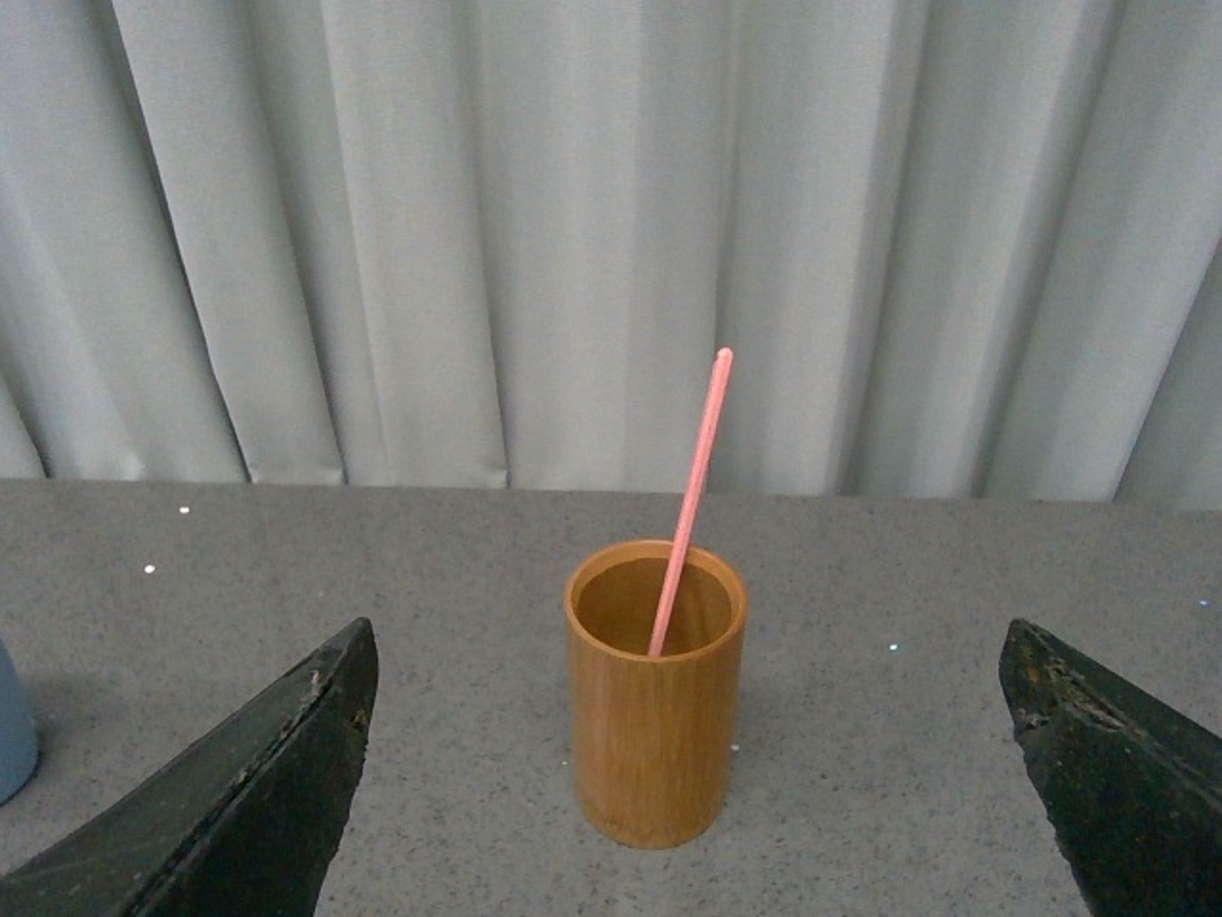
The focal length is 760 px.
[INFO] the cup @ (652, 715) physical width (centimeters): 7.4
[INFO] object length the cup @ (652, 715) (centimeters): 14.8
